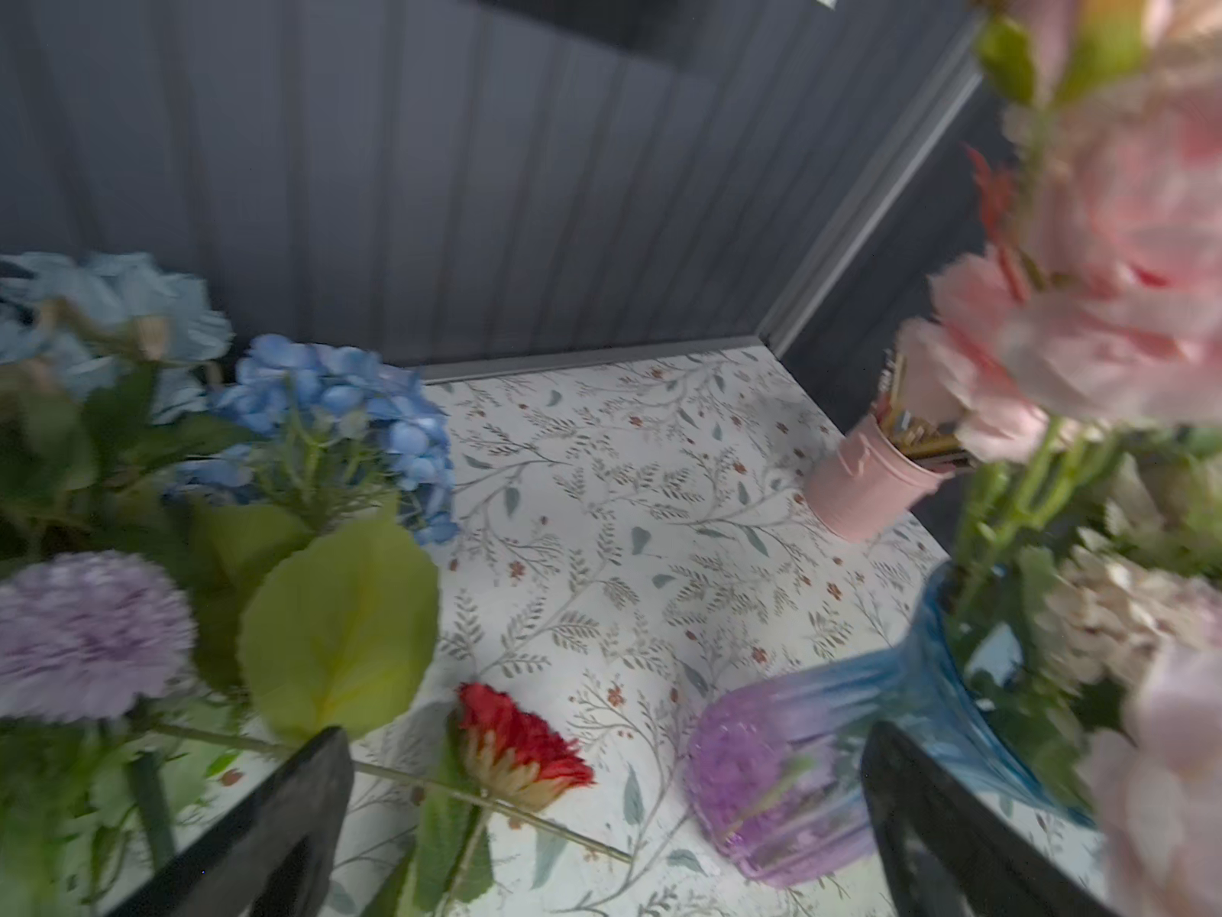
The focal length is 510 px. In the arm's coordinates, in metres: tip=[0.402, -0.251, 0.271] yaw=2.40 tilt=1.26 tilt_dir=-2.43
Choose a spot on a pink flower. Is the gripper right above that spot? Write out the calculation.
Pink flower: pixel (1181, 231)
Where the gripper would land: (434, 911)
Error right in the image ~ 0.075 m
Error up in the image ~ 0.060 m
Image right, in the arm's axes = (cos(yaw), sin(yaw)) = (cos(2.40), sin(2.40)) = (-0.737, 0.675)
Image up, in the arm's axes = (-sin(yaw), cos(yaw)) = (-0.675, -0.737)
Move = error right * image right + error up * image up = 0.075 * (-0.737, 0.675) + 0.060 * (-0.675, -0.737) = (-0.096, 0.006) m
Target = tip + move = (0.402, -0.251) + (-0.096, 0.006) = (0.306, -0.245) m
Length of the move = sqrt((-0.096)**2 + 0.006**2) = 0.096 m
Lined up (within 0.02 m)? 0.096 >= 0.02, so no
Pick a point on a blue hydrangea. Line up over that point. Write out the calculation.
Blue hydrangea: pixel (341, 387)
Where the gripper would land: (434, 911)
Error right in the image ~ -0.118 m
Error up in the image ~ 0.224 m
Image right, in the arm's axes = (cos(yaw), sin(yaw)) = (cos(2.40), sin(2.40)) = (-0.737, 0.675)
Image up, in the arm's axes = (-sin(yaw), cos(yaw)) = (-0.675, -0.737)
Move = error right * image right + error up * image up = -0.118 * (-0.737, 0.675) + 0.224 * (-0.675, -0.737) = (-0.064, -0.245) m
Target = tip + move = (0.402, -0.251) + (-0.064, -0.245) = (0.338, -0.496) m
Length of the move = sqrt((-0.064)**2 + (-0.245)**2) = 0.253 m
Already lined up (within 0.02 m)? 0.253 >= 0.02, so no
